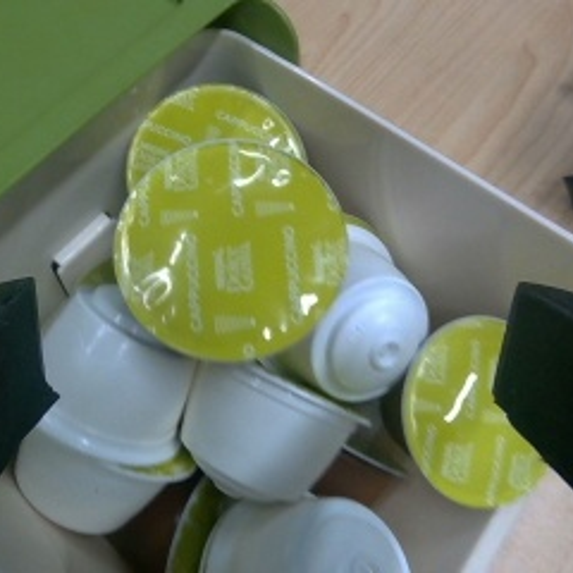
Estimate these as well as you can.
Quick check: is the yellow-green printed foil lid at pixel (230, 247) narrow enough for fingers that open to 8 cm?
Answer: yep
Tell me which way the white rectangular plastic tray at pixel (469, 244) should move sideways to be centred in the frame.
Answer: left
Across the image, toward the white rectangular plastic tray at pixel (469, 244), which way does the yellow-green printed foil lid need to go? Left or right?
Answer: right
